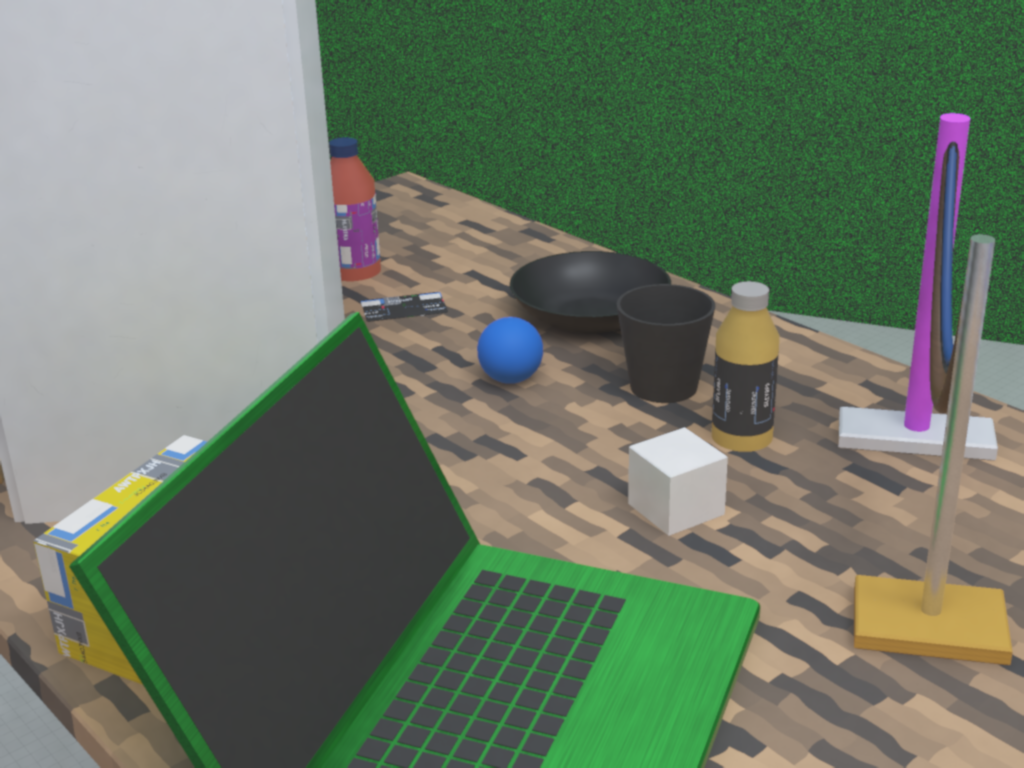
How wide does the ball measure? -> roughly 0.2 feet
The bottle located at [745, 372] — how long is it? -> roughly 0.5 feet
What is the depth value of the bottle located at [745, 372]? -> roughly 3.8 feet
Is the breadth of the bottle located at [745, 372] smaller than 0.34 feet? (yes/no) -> yes
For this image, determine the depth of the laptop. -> roughly 3.1 feet
